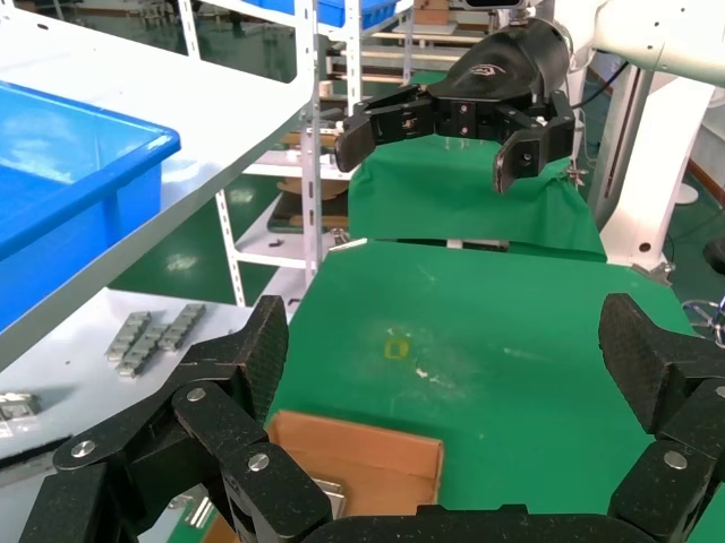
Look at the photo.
From the viewpoint of this shot, is point [378, 167] under 200cm away? Yes or no? Yes.
depth from camera for point [113, 270]
Answer in cm. Round it. Number only. 36
Could you check if point [694, 480] is closer to the camera than 3cm? Yes or no? No.
Which lies at the greater depth: point [238, 148] or point [717, 287]? point [717, 287]
Out of point [446, 458] and point [124, 474], which is closer in? point [124, 474]
Compute the norm of the vector from point [717, 287] to point [113, 270]. Answer in cm. Round it. Number only. 277
